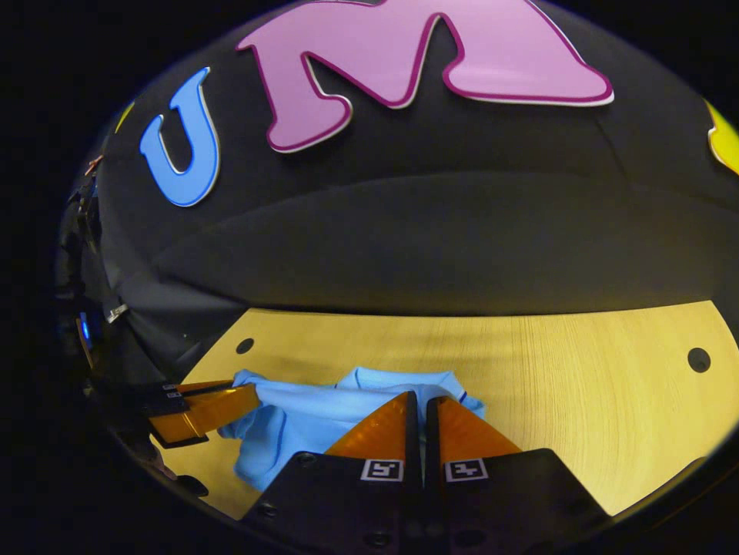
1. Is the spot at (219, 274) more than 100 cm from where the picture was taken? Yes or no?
No
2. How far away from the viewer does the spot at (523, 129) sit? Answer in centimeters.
Estimated at 14.4 cm.
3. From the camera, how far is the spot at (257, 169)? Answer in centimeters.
I'd estimate 26.5 cm.
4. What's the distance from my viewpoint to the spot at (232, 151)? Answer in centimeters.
25.1 cm or so.
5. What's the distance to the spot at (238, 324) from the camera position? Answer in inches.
I'd say 24.0 in.
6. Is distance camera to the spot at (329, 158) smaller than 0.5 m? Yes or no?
Yes
